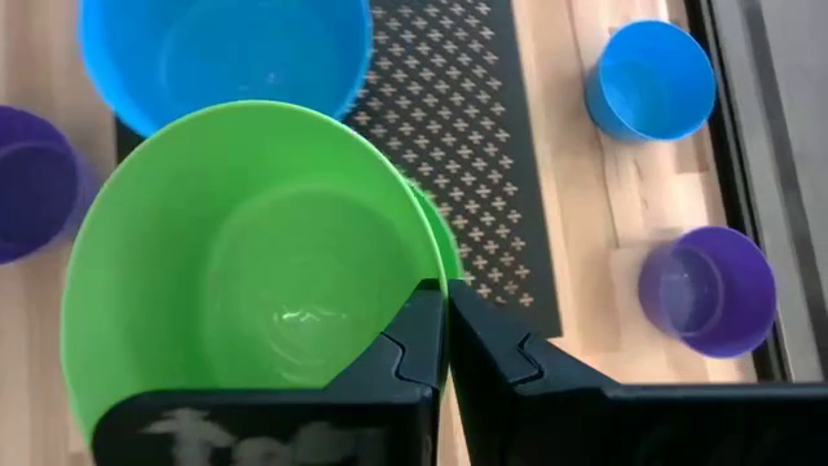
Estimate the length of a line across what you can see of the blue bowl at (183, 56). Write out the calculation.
True size ≈ 11.2 cm
Opposite edges: (87, 67), (368, 67)
Size in the image = 368 - 87 = 281 px
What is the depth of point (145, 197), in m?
0.131
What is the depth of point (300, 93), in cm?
22.3
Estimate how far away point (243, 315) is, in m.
0.154
